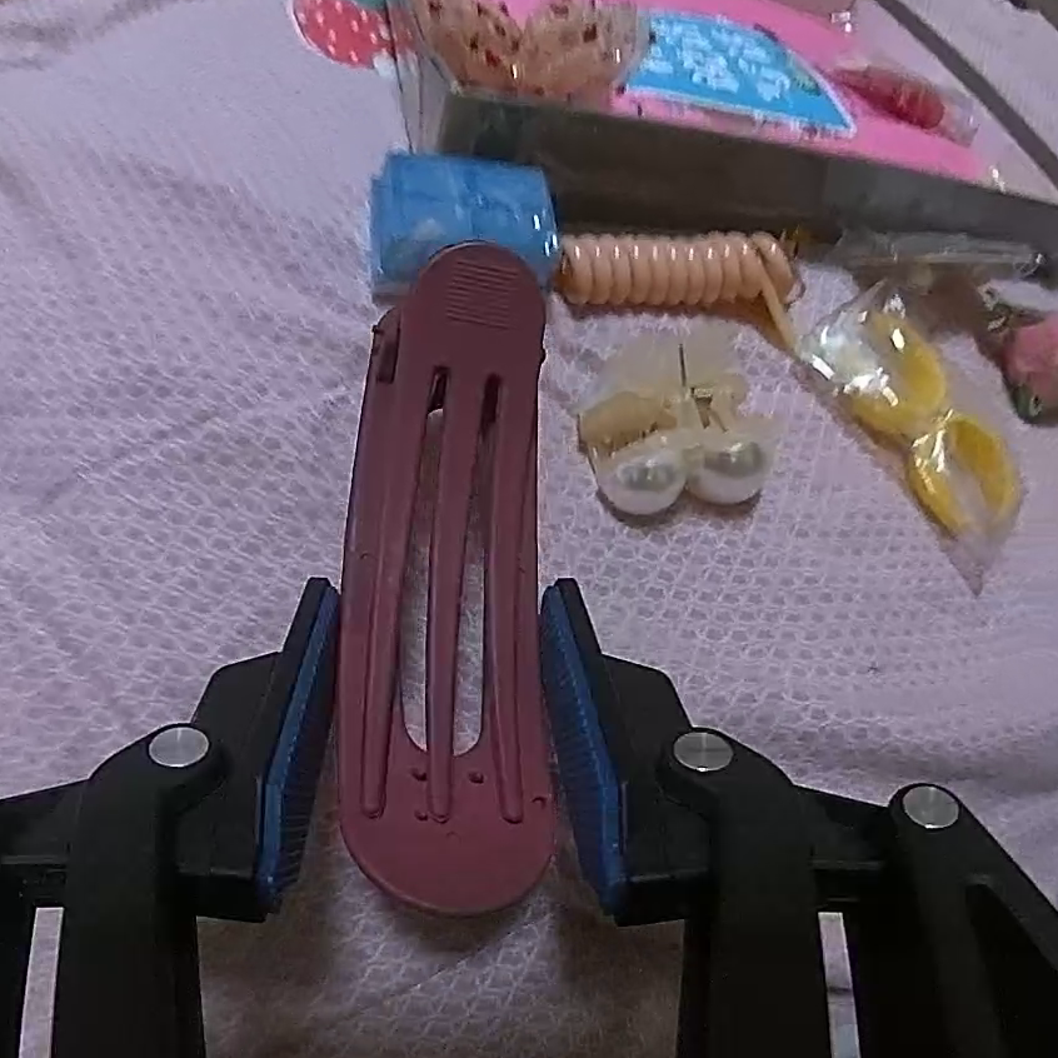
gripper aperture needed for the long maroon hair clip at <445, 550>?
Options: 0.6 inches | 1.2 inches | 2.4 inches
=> 1.2 inches
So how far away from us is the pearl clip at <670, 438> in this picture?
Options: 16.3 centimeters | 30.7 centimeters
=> 16.3 centimeters
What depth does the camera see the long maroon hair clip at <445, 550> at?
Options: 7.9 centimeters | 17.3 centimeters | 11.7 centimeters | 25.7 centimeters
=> 11.7 centimeters
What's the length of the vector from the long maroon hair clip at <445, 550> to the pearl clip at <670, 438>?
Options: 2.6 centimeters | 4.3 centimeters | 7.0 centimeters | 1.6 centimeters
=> 7.0 centimeters
